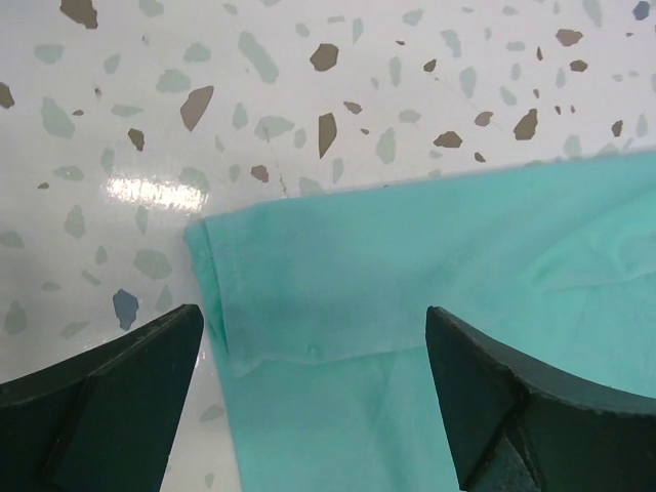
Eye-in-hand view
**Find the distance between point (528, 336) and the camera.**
26 centimeters

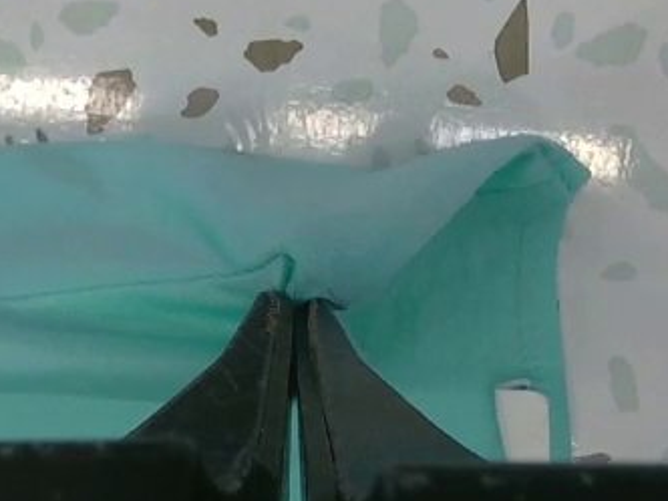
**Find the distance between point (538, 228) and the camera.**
26 centimeters

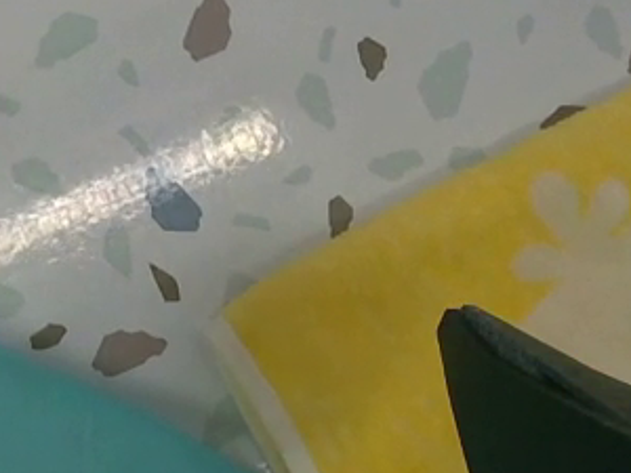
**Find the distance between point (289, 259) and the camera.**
24 centimeters

